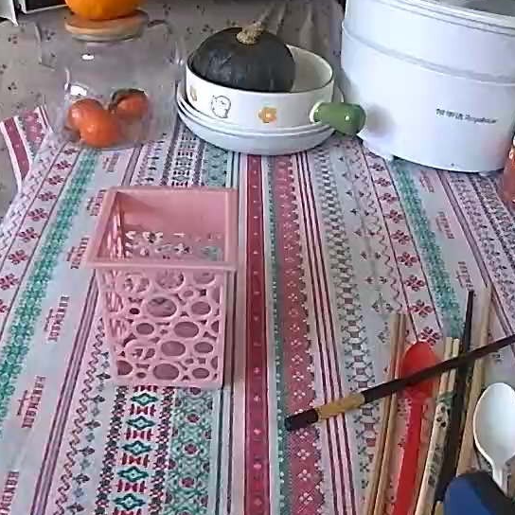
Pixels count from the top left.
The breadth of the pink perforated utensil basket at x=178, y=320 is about 6.8 centimeters.
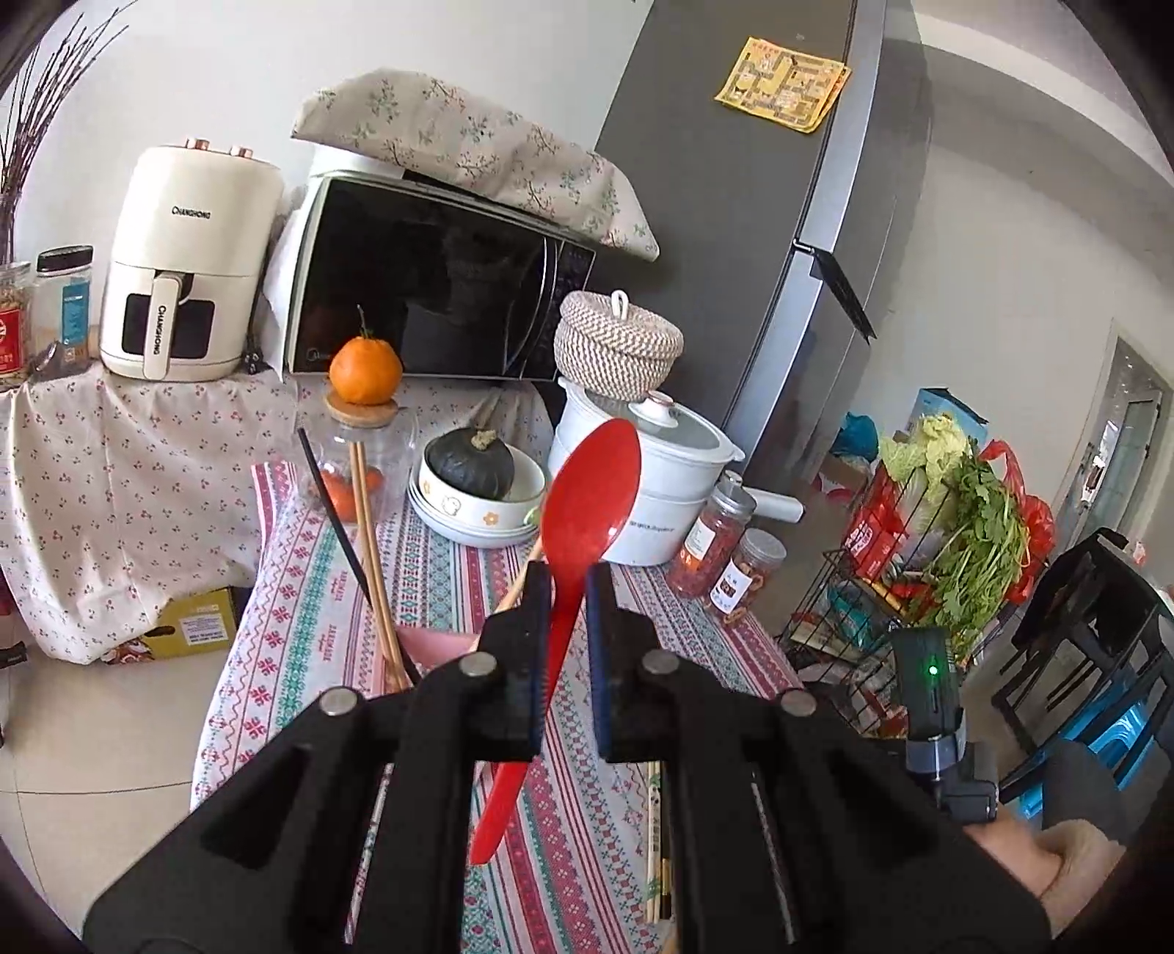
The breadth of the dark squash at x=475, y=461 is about 7.1 centimeters.
